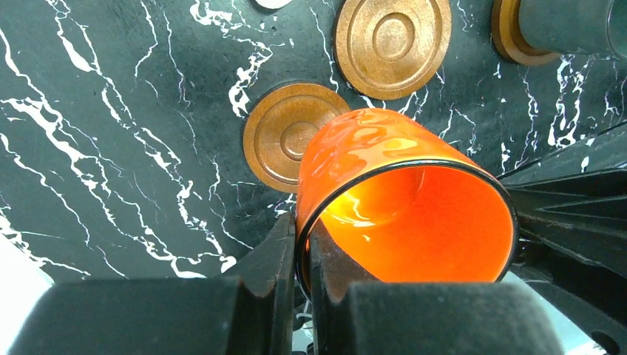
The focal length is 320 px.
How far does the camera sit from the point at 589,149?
0.411 meters

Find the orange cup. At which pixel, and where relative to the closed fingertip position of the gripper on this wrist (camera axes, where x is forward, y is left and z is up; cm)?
(362, 159), offset (-3.0, -2.3, 2.6)

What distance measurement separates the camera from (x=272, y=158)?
0.307 meters

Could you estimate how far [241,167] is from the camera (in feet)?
1.029

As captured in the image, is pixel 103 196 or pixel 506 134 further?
pixel 506 134

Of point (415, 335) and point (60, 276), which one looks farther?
point (60, 276)

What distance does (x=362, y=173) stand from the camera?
11.1cm

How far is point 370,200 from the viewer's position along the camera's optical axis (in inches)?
7.41

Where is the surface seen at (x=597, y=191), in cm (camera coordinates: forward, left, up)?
(15.3, -14.0, -0.5)

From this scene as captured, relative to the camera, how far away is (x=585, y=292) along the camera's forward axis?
0.436 ft

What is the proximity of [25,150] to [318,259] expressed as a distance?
11.77 inches

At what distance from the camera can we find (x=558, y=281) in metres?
0.139

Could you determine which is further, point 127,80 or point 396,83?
point 396,83

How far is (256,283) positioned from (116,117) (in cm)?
25.9

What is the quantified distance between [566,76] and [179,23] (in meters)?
0.401

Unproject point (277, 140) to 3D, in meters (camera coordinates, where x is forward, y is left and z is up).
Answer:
(0.300, 0.028, 0.038)

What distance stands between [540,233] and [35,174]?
36.6cm

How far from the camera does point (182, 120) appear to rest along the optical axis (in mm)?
282
